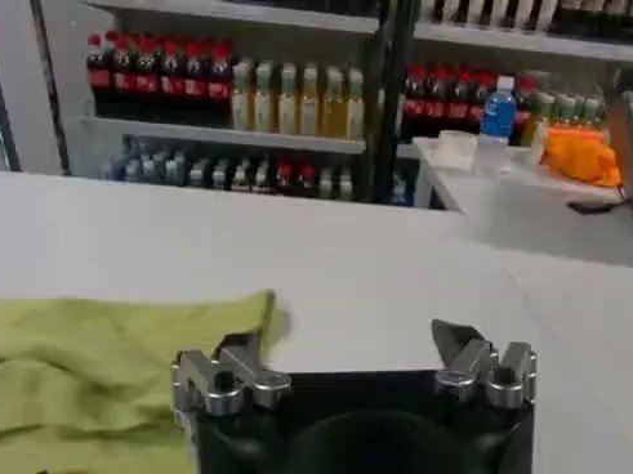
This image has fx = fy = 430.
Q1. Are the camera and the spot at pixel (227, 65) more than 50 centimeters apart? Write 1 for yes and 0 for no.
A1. 1

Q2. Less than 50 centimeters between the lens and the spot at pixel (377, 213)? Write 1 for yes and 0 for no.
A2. 0

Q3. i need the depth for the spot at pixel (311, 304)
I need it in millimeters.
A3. Around 438 millimeters.

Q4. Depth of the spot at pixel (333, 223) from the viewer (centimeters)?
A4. Around 62.9 centimeters.

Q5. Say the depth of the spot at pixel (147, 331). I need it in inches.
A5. Around 15.1 inches.

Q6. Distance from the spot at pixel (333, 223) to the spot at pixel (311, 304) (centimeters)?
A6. Around 21.3 centimeters.

